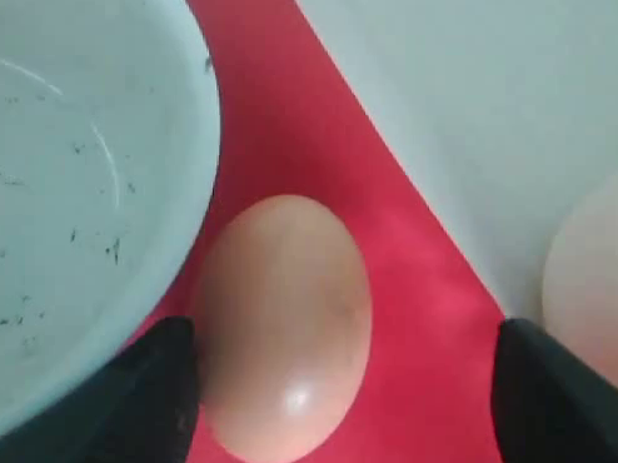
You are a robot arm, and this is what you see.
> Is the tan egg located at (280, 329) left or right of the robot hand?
My answer: left.
